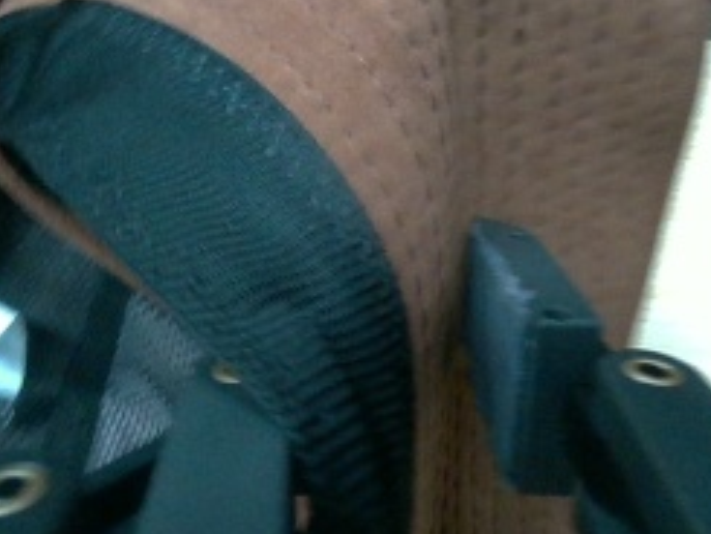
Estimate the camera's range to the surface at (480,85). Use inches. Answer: 4.2 inches
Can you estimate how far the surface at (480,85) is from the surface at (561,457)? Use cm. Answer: 6.1 centimetres
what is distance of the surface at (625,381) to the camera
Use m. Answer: 0.072 metres
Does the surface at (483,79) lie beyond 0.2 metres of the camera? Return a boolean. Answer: false
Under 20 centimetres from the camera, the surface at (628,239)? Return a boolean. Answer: true
